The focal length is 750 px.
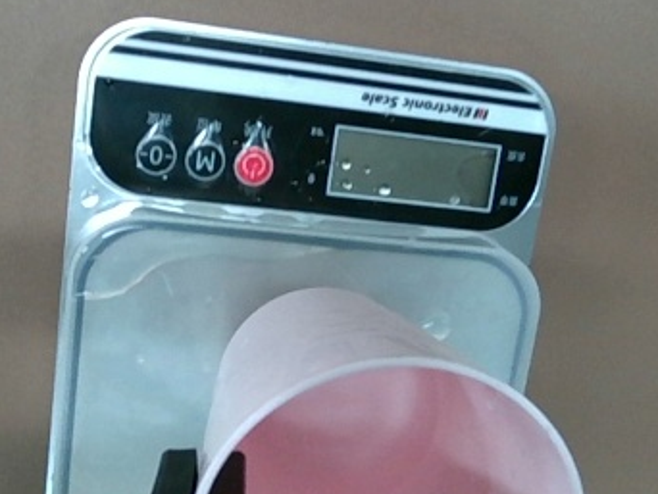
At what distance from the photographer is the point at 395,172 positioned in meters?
0.241

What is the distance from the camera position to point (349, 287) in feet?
0.762

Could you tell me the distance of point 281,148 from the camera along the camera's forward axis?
22.9 cm

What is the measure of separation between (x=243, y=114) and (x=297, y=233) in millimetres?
40

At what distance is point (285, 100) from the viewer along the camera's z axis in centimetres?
22.6

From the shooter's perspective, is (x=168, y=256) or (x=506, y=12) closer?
(x=168, y=256)

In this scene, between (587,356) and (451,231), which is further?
(587,356)

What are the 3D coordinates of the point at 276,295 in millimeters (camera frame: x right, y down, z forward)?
(-16, 14, 227)

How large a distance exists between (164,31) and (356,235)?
0.084 metres

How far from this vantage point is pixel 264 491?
0.219m

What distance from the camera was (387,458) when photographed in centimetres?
22.6

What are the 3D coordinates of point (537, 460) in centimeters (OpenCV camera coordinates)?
(4.4, 4.5, 16.5)

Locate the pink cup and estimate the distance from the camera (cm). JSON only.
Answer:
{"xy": [397, 487], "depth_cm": 21.7}

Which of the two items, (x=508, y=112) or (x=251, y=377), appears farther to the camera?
(x=508, y=112)

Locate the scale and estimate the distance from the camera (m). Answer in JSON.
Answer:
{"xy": [320, 152], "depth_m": 0.233}

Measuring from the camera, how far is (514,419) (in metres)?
0.166

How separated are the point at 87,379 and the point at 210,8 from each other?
12.2 centimetres

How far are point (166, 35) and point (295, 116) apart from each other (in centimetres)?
4.6

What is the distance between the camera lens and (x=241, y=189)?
0.229m
